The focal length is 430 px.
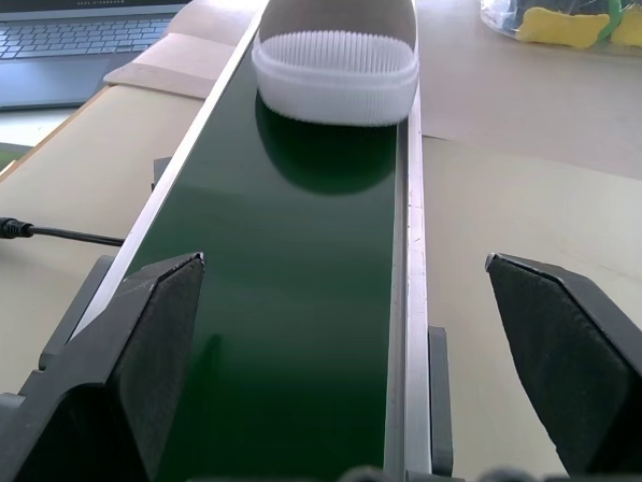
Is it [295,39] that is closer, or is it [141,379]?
[141,379]

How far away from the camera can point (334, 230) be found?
5.22 inches

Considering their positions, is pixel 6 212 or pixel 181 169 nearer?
pixel 181 169

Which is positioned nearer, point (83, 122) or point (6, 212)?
point (6, 212)

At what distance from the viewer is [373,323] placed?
0.380ft

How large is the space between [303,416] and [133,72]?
1.060 ft

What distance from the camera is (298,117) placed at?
0.538 feet

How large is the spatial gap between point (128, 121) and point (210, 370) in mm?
244

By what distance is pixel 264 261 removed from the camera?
0.123 m

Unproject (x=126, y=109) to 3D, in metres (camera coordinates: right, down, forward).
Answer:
(-0.139, -0.094, 0.299)

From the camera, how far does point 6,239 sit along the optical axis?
0.220 metres

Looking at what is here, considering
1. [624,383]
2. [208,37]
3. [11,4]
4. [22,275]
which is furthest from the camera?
[11,4]

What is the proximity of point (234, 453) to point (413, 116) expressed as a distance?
0.140 m

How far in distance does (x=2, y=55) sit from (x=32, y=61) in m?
0.052

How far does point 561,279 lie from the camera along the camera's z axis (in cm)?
7.9

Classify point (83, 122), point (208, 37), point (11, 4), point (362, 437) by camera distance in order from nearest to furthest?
point (362, 437)
point (83, 122)
point (208, 37)
point (11, 4)

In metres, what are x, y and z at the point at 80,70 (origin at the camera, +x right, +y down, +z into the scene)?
(-0.279, -0.198, 0.484)

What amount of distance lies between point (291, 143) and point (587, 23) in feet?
1.171

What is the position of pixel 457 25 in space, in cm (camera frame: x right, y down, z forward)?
(13.4, -21.3, 41.9)

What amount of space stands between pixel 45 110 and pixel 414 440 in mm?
493

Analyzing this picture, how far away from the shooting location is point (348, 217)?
13.6 cm

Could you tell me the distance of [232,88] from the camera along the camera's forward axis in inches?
7.18

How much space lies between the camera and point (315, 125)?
0.539 feet
